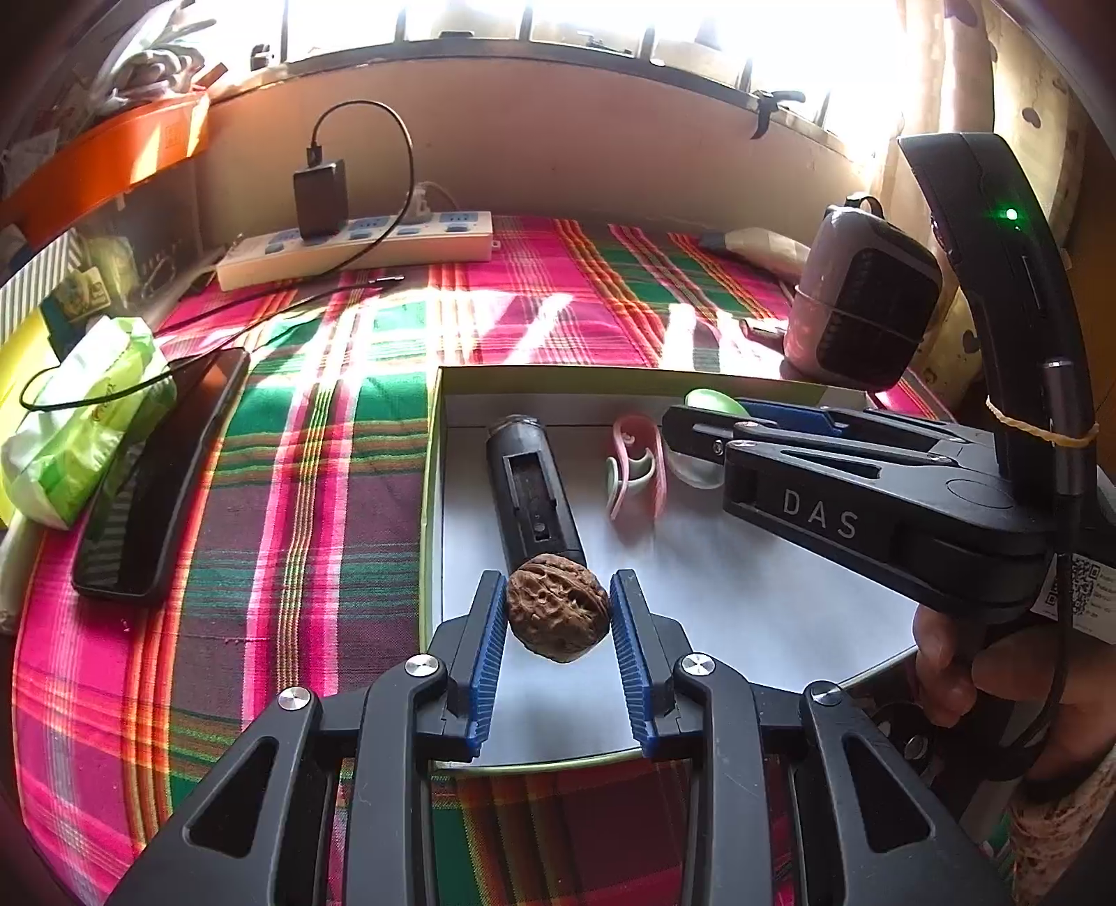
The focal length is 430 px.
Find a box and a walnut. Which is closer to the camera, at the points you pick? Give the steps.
Box: pixel (785, 615), depth ≈ 15.0 cm
Walnut: pixel (556, 602), depth ≈ 10.6 cm
Comparison: 10.6 < 15.0
Closer: walnut
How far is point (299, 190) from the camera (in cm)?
24.5
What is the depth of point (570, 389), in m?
0.183
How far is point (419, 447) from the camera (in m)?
0.182
